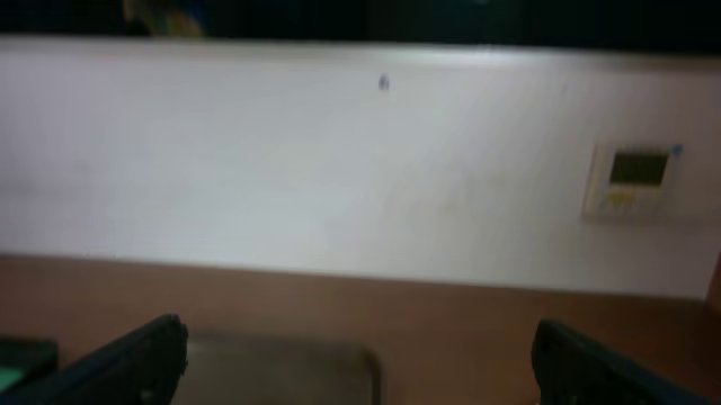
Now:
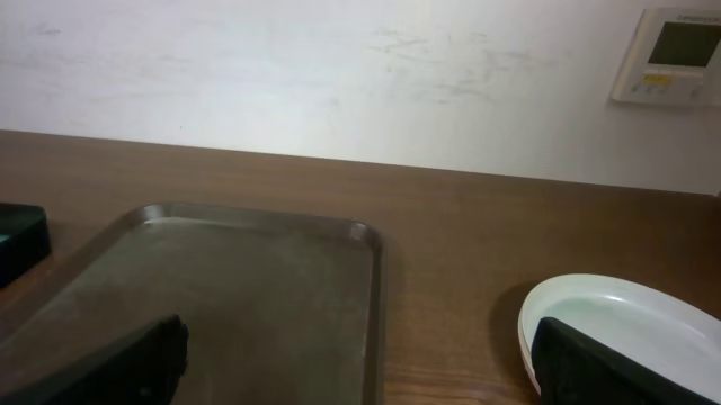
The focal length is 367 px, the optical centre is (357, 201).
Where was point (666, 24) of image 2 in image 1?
[617, 154]
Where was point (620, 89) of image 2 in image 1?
[589, 207]
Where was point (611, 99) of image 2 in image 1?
[583, 215]
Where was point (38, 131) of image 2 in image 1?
[56, 252]
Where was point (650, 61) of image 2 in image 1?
[610, 183]
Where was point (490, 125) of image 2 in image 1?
[478, 240]
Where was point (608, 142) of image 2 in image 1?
[589, 252]
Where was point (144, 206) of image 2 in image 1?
hidden
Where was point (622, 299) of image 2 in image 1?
out of view
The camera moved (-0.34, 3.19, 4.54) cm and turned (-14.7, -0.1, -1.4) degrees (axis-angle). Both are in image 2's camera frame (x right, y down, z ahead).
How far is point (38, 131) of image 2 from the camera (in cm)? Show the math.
Same point in image 1: (56, 252)
Lens distortion: small
Without the rotation = (56, 252) rotated by (14.7, 0.1, 1.4) degrees = (57, 150)
Disparity in x = 57 - 38 = 19 px
Pixels from centre = 57 - 357 = -300 px
Depth = (focal length * move right - pixels from centre * move ahead) / disparity = (367 * (-0.34) - (-300) * 4.54) / 19 = (-124.78 - (-1362)) / 19 = 1237.22 / 19 = 65.1 cm
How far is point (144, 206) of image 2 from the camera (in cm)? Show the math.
Same point in image 1: hidden, so can't triangulate
Depth by eye: about 43.6 cm
